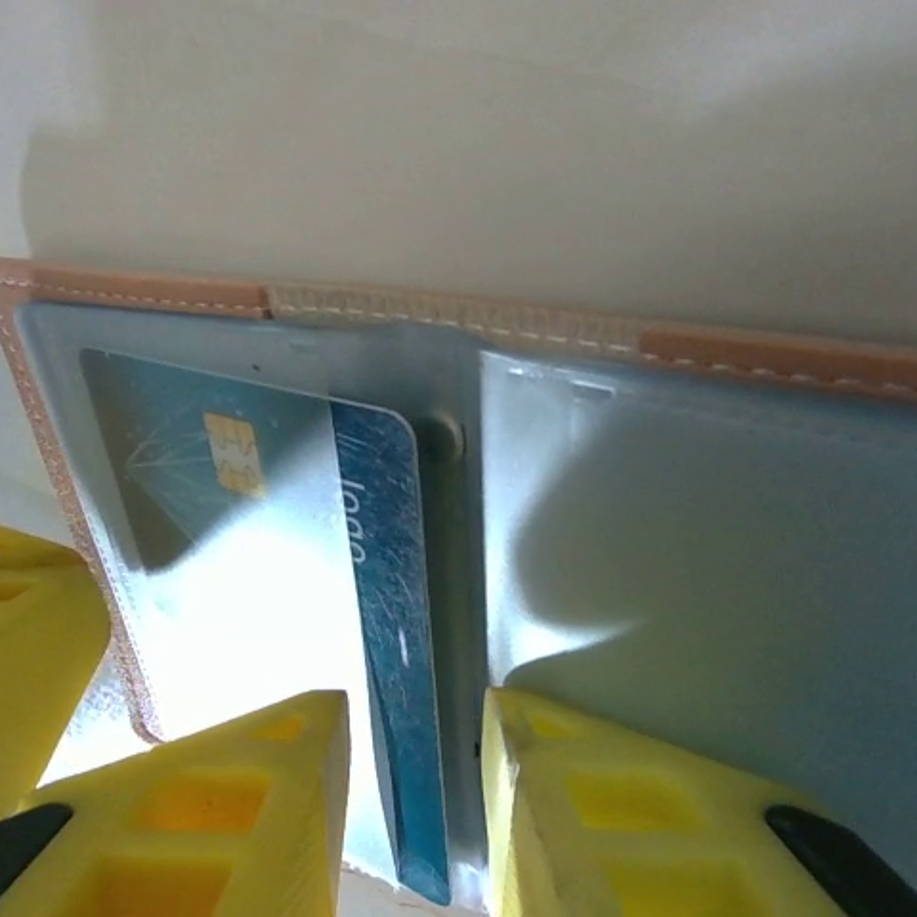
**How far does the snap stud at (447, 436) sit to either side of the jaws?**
Right by 0.003 metres.

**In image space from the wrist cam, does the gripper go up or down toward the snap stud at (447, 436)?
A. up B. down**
A.

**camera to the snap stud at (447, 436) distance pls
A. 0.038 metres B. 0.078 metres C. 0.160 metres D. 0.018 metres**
B.

